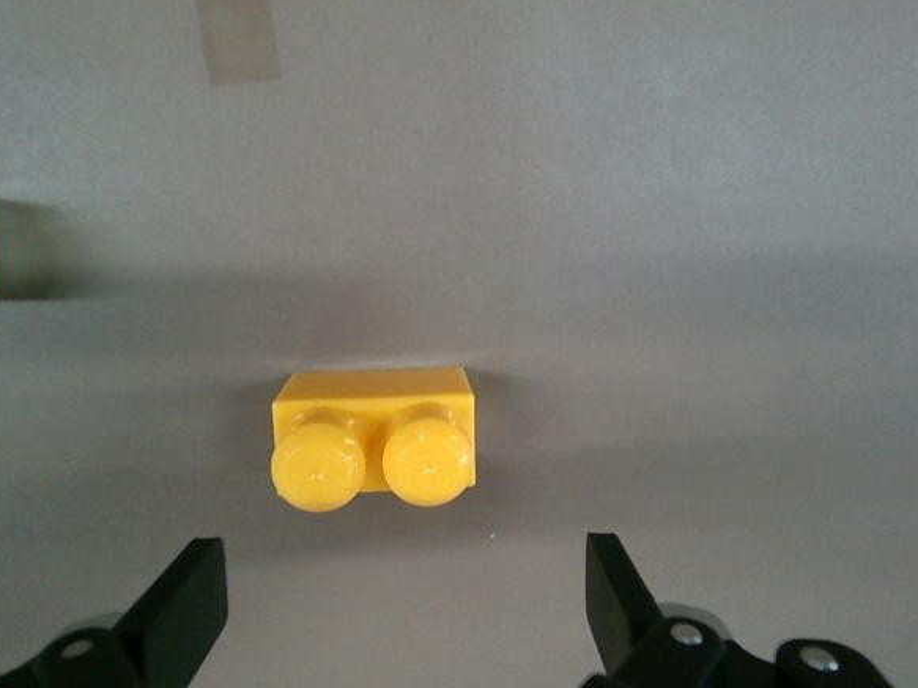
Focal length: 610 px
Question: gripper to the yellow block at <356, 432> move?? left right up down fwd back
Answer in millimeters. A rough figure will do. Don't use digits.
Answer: Seventeen millimetres to the left, then twenty-six millimetres up, then twenty-three millimetres forward

